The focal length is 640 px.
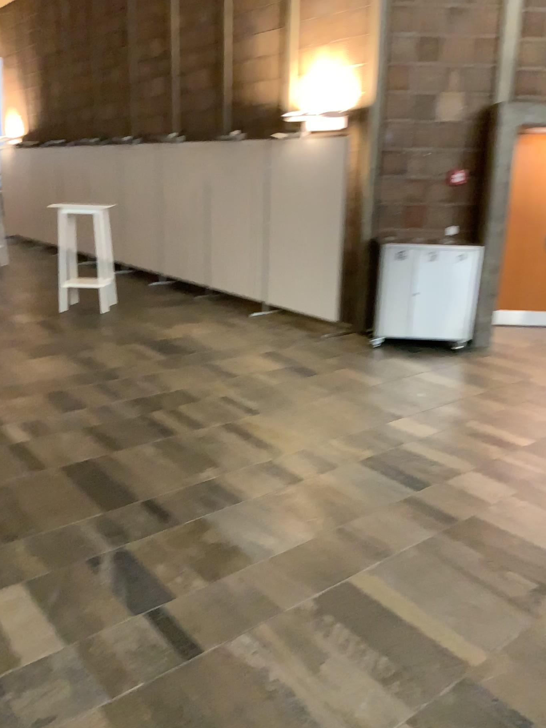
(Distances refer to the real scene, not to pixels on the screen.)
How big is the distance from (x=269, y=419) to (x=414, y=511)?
1.38m

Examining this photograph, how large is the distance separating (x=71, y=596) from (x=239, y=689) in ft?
2.56

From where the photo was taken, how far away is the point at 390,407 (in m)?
4.53

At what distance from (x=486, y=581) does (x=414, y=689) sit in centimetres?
70

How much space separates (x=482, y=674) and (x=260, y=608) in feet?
2.61

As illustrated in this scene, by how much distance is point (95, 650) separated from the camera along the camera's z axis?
217 cm

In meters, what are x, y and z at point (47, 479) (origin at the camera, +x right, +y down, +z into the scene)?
(-1.17, 0.60, 3.35)

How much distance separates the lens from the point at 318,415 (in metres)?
4.33

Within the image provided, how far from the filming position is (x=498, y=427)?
13.8 feet

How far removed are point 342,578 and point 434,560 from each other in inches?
17.2

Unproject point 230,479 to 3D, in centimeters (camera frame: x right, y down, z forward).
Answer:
(-22, 61, 342)

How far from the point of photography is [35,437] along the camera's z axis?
12.7 ft

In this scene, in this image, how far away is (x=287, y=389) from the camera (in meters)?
4.84

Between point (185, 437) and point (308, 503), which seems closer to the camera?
point (308, 503)

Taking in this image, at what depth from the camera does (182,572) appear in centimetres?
260

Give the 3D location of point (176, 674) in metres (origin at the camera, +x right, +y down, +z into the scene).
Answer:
(-0.31, 0.99, 2.07)

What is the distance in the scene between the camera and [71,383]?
482 cm

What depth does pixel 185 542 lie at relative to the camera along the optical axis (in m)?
2.81

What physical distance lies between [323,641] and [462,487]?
56.4 inches
